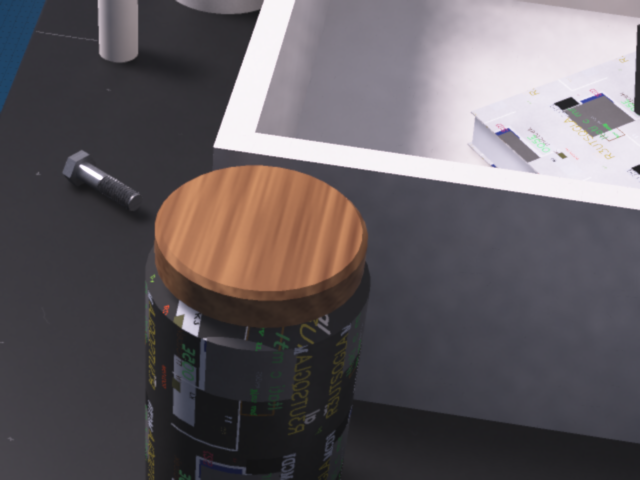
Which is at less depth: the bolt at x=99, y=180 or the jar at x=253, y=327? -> I'd say the jar.
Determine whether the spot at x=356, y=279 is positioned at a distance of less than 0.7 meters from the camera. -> Yes
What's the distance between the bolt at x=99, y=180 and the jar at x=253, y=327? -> They're about 0.257 meters apart.
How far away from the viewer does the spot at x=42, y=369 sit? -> Roughly 0.514 meters.
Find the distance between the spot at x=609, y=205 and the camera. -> About 0.439 meters from the camera.
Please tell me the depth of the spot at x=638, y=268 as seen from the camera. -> It's roughly 0.455 meters from the lens.
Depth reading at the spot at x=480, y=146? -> Depth: 0.661 meters.
